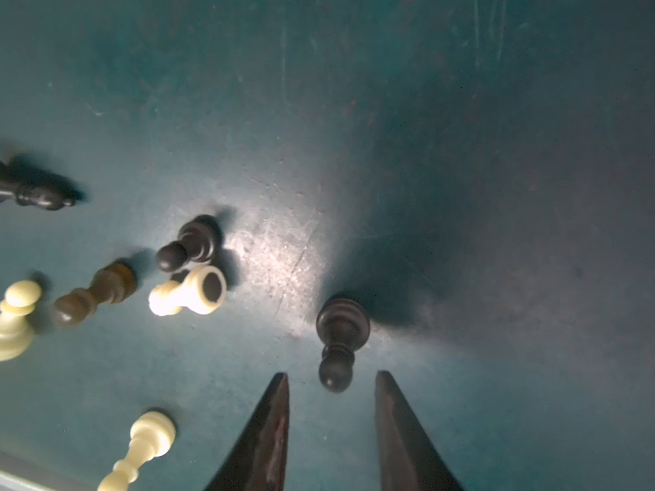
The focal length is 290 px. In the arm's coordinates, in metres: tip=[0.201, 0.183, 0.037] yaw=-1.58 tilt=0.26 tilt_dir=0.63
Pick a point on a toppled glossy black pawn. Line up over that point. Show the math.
Toppled glossy black pawn: at (340, 331)
Spot straight below the gripper: (324, 392)
Error right in the picture ≈ 0.003 m
Error up in the picture ≈ 0.013 m
Picture right, in the arm's axes = (cos(yaw), sin(yaw)) = (cos(-1.58), sin(-1.58)) = (-0.009, -1.000)
Picture up, in the arm's axes = (-sin(yaw), cos(yaw)) = (1.000, -0.009)
Move = error right × picture right + error up × picture up = 0.003 × (-0.009, -1.000) + 0.013 × (1.000, -0.009) = (0.013, -0.003) m
Target = tip + move = (0.201, 0.183) + (0.013, -0.003) = (0.214, 0.180) m
Distance to move = √(0.013² + (-0.003)²) = 0.013 m
Lined up already (within 0.02 m)? 0.013 < 0.02, so yes
